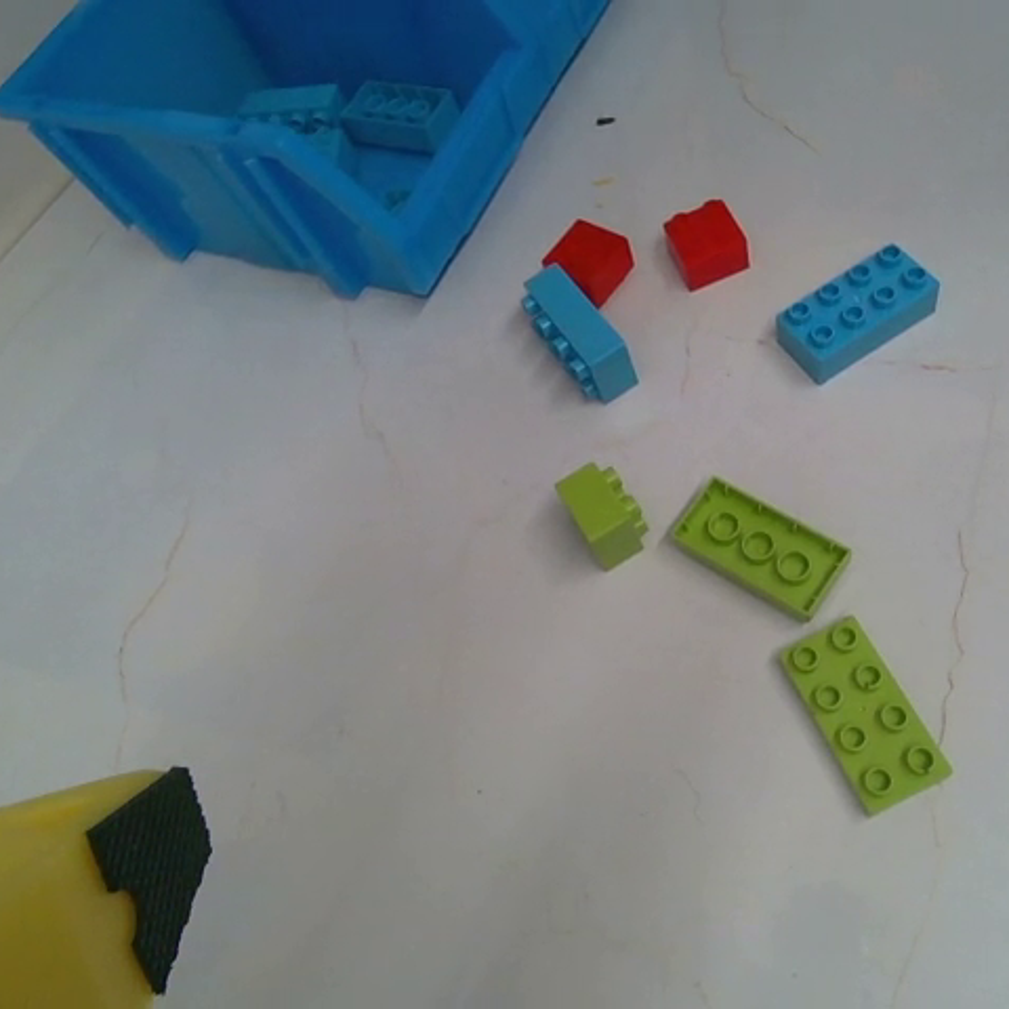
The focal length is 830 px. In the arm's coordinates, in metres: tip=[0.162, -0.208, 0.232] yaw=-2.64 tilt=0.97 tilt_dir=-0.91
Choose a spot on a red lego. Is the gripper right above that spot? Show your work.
Red lego: at (709, 251)
Spot straight below the gripper: (753, 907)
Gap right in the picture ≈ 0.007 m, after correcting for the viewing angle (in raw pixels, the point is left of the landing spot)
Gap up in the picture ≈ 0.275 m
Picture right, in the arm's axes = (cos(yaw), sin(yaw)) = (cos(-2.64), sin(-2.64)) = (-0.877, -0.481)
Picture up, in the arm's axes = (-sin(yaw), cos(yaw)) = (0.481, -0.877)
Move = gap right · picture right + gap up · picture up = 0.007 · (-0.877, -0.481) + 0.275 · (0.481, -0.877) = (0.126, -0.245) m
New position = tip + move = (0.162, -0.208) + (0.126, -0.245) = (0.288, -0.453) m
Length of the move = √(0.126² + (-0.245)²) = 0.276 m
Lined up (within 0.02 m)? 0.276 ≥ 0.02, so no
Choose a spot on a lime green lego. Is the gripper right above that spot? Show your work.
Lime green lego: at (877, 736)
Spot straight below the gripper: (753, 907)
Gap right in the picture ≈ 0.048 m
Gap up in the picture ≈ 0.052 m
Picture right, in the arm's axes = (cos(yaw), sin(yaw)) = (cos(-2.64), sin(-2.64)) = (-0.877, -0.481)
Picture up, in the arm's axes = (-sin(yaw), cos(yaw)) = (0.481, -0.877)
Move = gap right · picture right + gap up · picture up = 0.048 · (-0.877, -0.481) + 0.052 · (0.481, -0.877) = (-0.017, -0.069) m
New position = tip + move = (0.162, -0.208) + (-0.017, -0.069) = (0.145, -0.277) m
Length of the move = √((-0.017)² + (-0.069)²) = 0.071 m
Lined up (within 0.02 m)? 0.071 ≥ 0.02, so no
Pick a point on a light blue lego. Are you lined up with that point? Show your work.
Light blue lego: at (888, 293)
Spot straight below the gripper: (753, 907)
Gap right in the picture ≈ 0.081 m
Gap up in the picture ≈ 0.235 m
Picture right, in the arm's axes = (cos(yaw), sin(yaw)) = (cos(-2.64), sin(-2.64)) = (-0.877, -0.481)
Picture up, in the arm's axes = (-sin(yaw), cos(yaw)) = (0.481, -0.877)
Move = gap right · picture right + gap up · picture up = 0.081 · (-0.877, -0.481) + 0.235 · (0.481, -0.877) = (0.042, -0.245) m
New position = tip + move = (0.162, -0.208) + (0.042, -0.245) = (0.204, -0.453) m
Length of the move = √(0.042² + (-0.245)²) = 0.249 m
Lined up (within 0.02 m)? 0.249 ≥ 0.02, so no
